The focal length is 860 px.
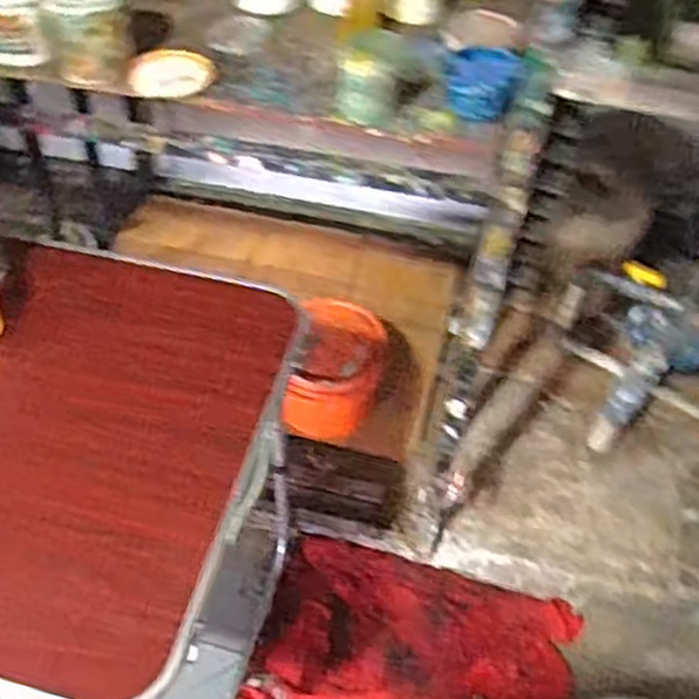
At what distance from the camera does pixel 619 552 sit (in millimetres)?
1573

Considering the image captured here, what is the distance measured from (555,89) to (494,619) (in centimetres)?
99.0

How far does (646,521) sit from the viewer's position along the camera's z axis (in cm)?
159.7

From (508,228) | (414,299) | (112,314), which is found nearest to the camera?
(508,228)

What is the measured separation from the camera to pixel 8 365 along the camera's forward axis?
114.3 cm

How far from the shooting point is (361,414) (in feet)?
5.409

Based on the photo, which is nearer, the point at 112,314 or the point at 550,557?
the point at 112,314

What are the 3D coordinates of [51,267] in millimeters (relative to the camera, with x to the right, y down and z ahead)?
(-416, -113, 1173)

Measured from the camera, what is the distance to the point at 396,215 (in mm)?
2021

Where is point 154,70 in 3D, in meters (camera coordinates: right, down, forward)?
(-0.319, -0.454, 1.390)

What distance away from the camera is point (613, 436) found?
163.3 centimetres

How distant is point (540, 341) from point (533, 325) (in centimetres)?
3.7

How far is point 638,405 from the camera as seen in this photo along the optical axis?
1595 mm

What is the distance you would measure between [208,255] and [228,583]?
2.884ft

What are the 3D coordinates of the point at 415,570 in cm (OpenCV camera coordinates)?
(12.0, 40.7, 158.8)

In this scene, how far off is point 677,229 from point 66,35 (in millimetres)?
1176

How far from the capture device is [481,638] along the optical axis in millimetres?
1500

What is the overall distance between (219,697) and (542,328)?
37.64 inches

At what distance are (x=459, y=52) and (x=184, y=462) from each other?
722 millimetres

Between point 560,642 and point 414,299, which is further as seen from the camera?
point 414,299

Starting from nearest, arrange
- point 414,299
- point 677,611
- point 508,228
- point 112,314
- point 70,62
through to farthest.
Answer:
point 508,228 → point 112,314 → point 70,62 → point 677,611 → point 414,299

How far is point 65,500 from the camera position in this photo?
115.7 centimetres
